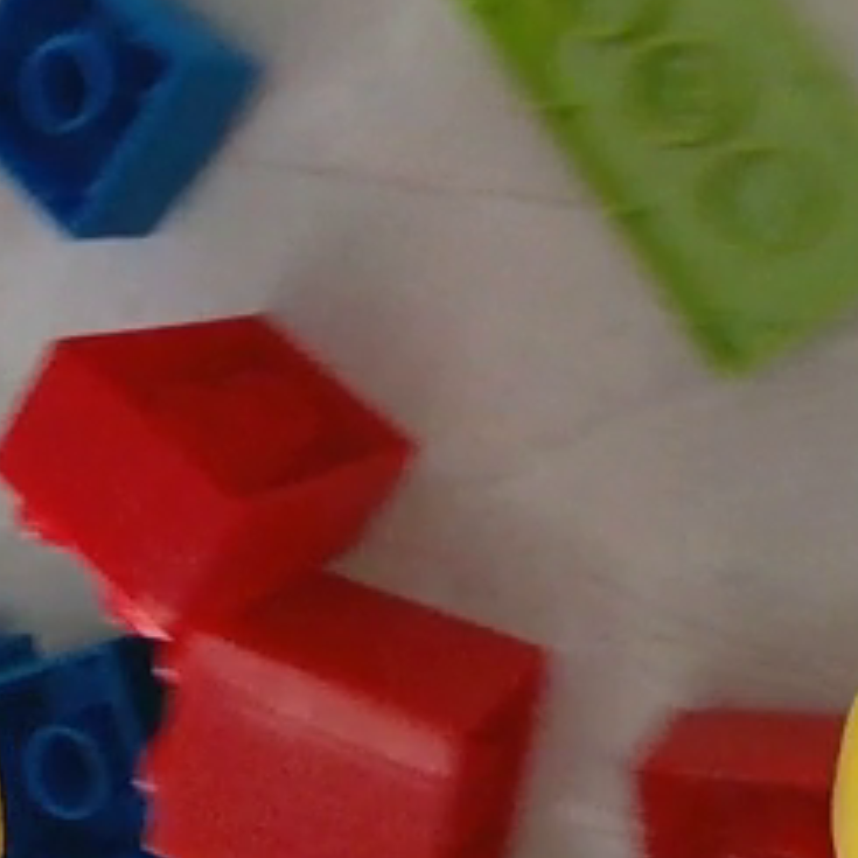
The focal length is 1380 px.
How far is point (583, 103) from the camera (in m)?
0.170
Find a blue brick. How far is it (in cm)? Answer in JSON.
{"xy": [99, 85], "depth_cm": 18.6}
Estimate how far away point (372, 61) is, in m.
0.194
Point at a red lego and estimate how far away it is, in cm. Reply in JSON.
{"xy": [341, 754], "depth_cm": 16.3}
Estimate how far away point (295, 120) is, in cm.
19.9
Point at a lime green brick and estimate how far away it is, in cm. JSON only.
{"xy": [761, 190], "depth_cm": 16.1}
